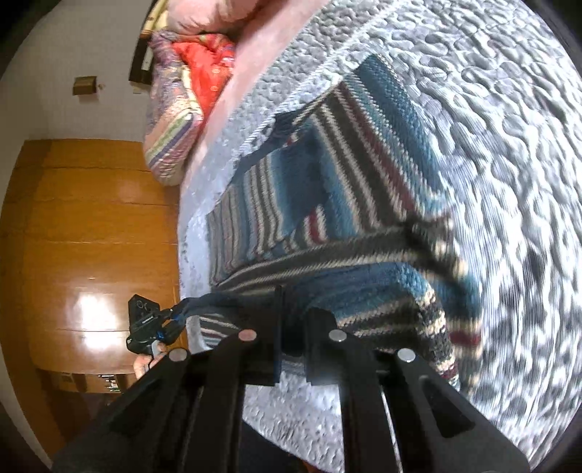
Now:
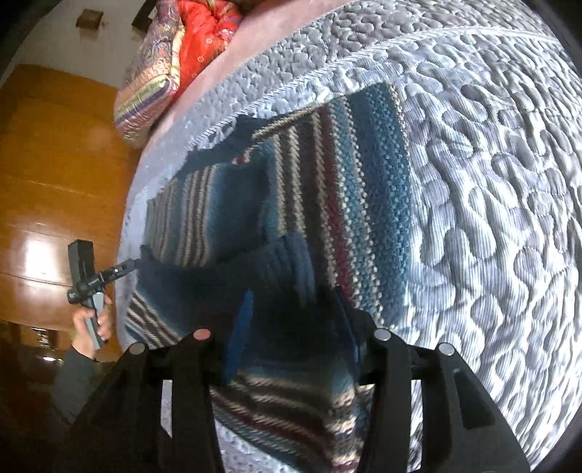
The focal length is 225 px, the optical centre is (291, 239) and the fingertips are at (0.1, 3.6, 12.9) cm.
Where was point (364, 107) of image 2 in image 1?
[367, 73]
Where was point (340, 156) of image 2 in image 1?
[364, 107]
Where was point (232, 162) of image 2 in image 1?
[283, 146]
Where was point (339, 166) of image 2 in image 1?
[365, 112]
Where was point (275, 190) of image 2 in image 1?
[326, 149]
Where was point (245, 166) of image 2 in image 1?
[296, 143]
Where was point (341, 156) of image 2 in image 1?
[364, 107]
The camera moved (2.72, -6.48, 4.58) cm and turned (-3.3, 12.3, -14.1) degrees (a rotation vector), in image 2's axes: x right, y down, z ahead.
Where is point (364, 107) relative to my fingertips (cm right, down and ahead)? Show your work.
Same point in image 1: (367, 73)
Lens distortion: too large to triangulate
Depth ~ 12.9 cm
Right of the camera ~ 5.0 cm
Down from the camera ~ -9.0 cm
From the fingertips = (right, down, depth) - fingertips = (5.0, -9.0, 12.9) - (0.1, 3.6, 12.9) = (4.9, -12.6, 0.0) cm
Between the fingers? no
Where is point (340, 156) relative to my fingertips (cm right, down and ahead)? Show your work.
Same point in image 1: (364, 107)
Lens distortion: too large to triangulate
Depth ~ 13.6 cm
Right of the camera ~ 3.2 cm
Down from the camera ~ -5.3 cm
From the fingertips = (right, down, depth) - fingertips = (3.2, -5.3, 13.6) - (0.1, 3.6, 12.9) = (3.1, -8.9, 0.7) cm
Between the fingers? no
